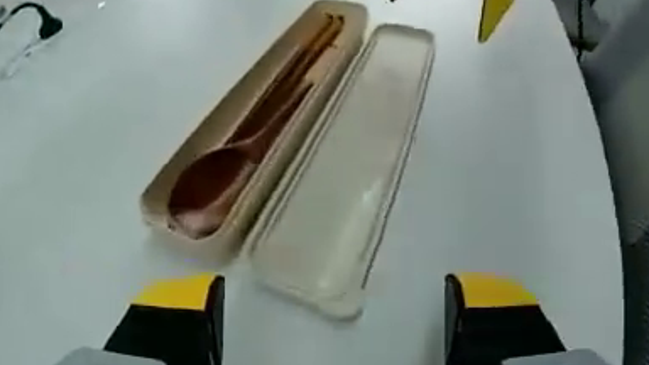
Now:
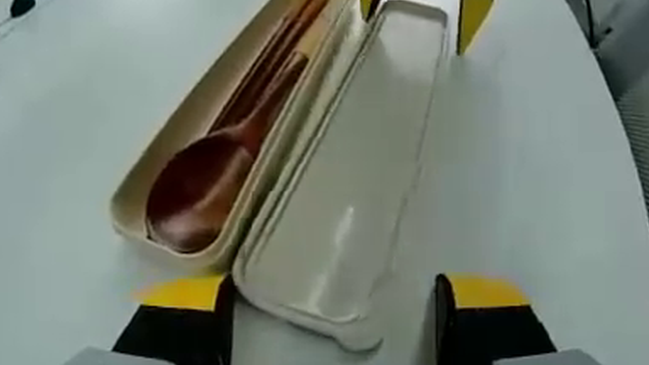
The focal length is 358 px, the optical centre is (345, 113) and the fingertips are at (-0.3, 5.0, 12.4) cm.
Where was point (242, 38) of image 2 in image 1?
[256, 64]
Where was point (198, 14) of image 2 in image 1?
[217, 37]
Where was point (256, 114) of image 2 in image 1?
[265, 131]
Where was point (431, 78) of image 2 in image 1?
[415, 94]
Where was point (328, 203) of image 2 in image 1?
[322, 202]
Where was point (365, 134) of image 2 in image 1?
[357, 145]
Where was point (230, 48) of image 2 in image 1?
[246, 74]
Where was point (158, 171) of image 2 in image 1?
[179, 173]
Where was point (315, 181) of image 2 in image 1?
[312, 184]
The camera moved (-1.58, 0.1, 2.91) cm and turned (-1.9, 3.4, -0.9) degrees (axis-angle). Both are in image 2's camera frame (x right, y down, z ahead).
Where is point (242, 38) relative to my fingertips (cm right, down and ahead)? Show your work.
In image 1: (256, 64)
Lens distortion: too large to triangulate
Estimated depth ≈ 20.1 cm
Right of the camera ≈ -6.1 cm
Down from the camera ≈ -4.4 cm
Offset = (right, down, depth) - fingertips = (-6.1, -4.4, 20.1) - (-0.3, 5.0, 12.4) = (-5.8, -9.4, 7.7) cm
Between the fingers? no
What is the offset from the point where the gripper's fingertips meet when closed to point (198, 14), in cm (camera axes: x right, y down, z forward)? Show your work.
In image 1: (217, 37)
Lens distortion: too large to triangulate
Estimated depth ≈ 26.7 cm
Right of the camera ≈ -12.0 cm
Down from the camera ≈ -8.1 cm
Offset = (right, down, depth) - fingertips = (-12.0, -8.1, 26.7) - (-0.3, 5.0, 12.4) = (-11.7, -13.1, 14.3) cm
Between the fingers? no
